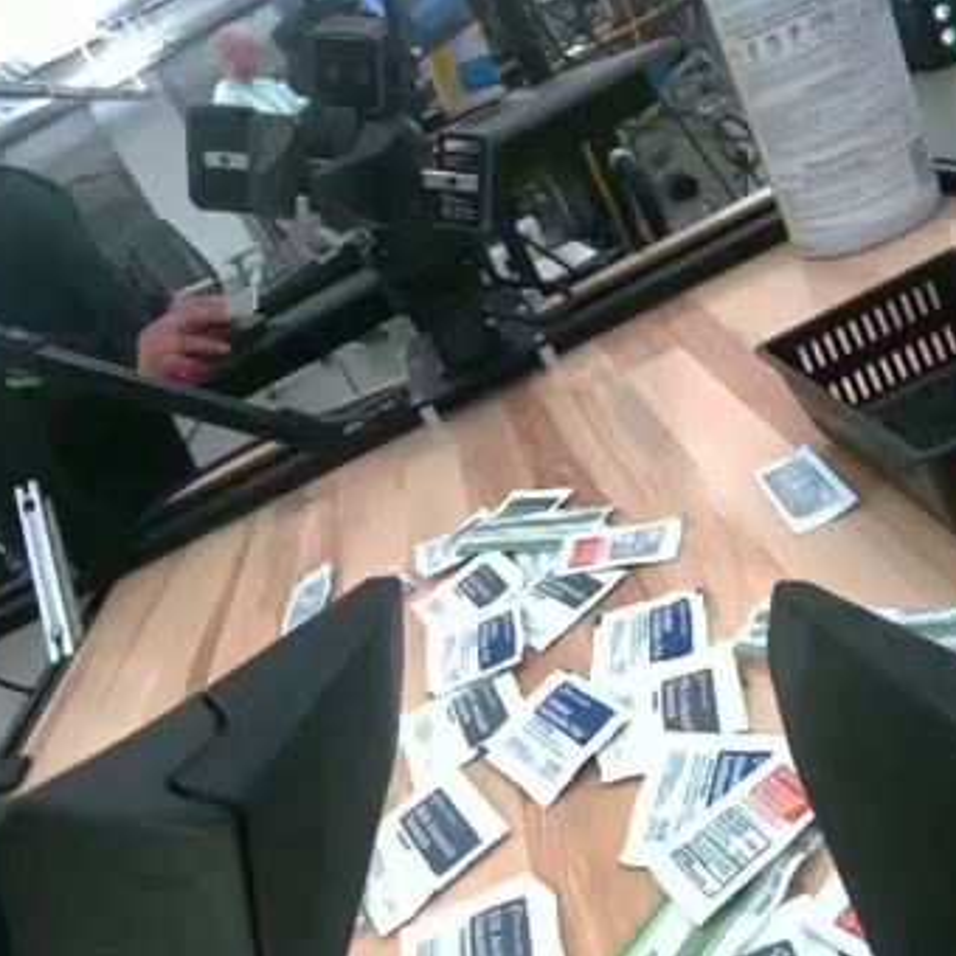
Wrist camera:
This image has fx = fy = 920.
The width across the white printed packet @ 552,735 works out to 4.7 centimeters.
